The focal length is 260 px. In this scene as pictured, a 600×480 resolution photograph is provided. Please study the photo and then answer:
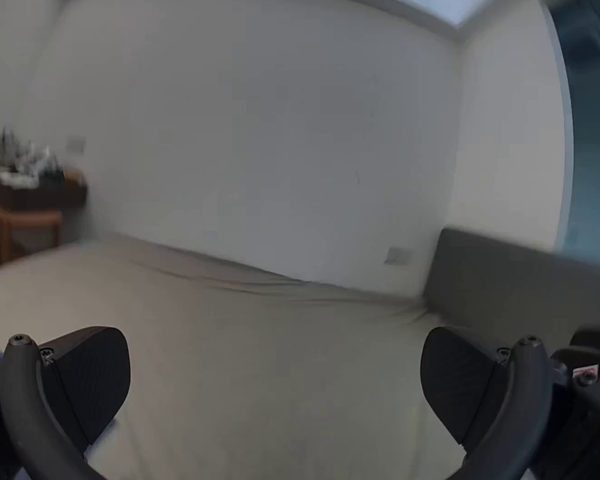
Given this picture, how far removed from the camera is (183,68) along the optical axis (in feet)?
3.863

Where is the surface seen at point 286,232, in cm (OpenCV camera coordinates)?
(-7.7, -3.9, 146.4)

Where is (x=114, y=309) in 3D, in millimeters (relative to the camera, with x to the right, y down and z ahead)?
(-519, 219, 604)

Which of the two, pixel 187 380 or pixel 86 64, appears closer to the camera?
pixel 187 380

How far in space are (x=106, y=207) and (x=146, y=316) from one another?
106.1 centimetres

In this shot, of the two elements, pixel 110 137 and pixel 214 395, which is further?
pixel 110 137

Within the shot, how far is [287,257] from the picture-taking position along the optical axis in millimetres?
1494

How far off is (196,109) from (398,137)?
1.208m

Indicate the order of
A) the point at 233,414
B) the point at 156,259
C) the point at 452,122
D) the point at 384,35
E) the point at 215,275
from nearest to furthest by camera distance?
the point at 233,414, the point at 156,259, the point at 215,275, the point at 384,35, the point at 452,122

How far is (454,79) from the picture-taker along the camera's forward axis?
4.578 feet

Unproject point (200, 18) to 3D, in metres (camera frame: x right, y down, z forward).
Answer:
(-0.590, -1.350, 1.108)

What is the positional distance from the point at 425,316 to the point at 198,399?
137.4 centimetres

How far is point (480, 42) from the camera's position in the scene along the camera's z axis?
116.7cm

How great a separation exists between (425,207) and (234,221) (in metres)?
1.189

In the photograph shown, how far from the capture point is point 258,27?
1175mm

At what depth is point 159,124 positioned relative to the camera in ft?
4.057

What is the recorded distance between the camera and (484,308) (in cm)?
103.5

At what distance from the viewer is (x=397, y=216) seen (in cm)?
153.4

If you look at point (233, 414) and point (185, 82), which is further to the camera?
point (185, 82)

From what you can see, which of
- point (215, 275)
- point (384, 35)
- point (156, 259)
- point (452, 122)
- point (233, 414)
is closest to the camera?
point (233, 414)

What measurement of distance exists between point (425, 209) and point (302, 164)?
2.778ft

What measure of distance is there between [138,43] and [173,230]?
4.069ft

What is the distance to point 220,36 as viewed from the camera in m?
1.160
